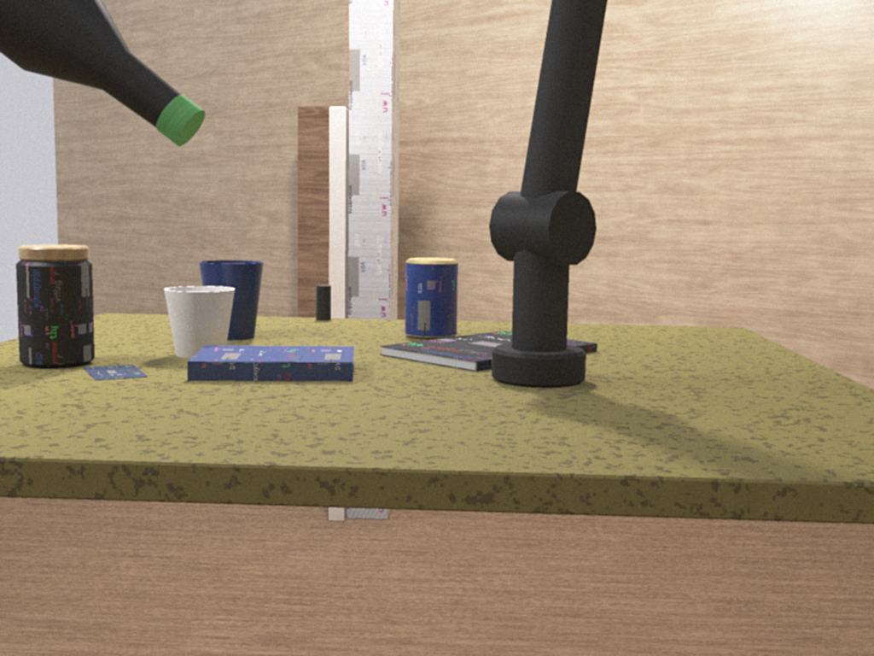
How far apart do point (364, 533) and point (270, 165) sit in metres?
2.36

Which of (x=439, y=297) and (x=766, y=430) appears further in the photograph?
(x=439, y=297)

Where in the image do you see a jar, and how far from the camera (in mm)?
[55, 307], 1089 mm

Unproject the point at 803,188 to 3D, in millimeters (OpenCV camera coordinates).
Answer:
(1195, -455, 3248)

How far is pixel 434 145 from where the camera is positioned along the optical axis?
414.2 centimetres

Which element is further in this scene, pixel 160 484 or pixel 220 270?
pixel 220 270

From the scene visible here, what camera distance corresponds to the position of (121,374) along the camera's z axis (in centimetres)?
107.0

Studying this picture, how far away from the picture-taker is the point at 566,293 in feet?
3.46

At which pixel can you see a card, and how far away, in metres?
(114,372), 1.079 metres

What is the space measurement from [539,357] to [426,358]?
0.20 meters

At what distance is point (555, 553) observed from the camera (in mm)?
2775

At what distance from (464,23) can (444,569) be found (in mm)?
2304

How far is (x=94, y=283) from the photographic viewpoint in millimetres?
5702

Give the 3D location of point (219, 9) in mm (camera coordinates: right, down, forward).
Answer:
(-1060, -1551, 4862)

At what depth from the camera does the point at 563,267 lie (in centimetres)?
104.7

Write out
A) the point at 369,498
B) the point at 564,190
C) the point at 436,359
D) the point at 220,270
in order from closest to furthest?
the point at 369,498 < the point at 564,190 < the point at 436,359 < the point at 220,270

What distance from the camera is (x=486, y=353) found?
3.915 ft

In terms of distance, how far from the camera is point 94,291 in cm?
571.0

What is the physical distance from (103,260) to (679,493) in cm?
535.9
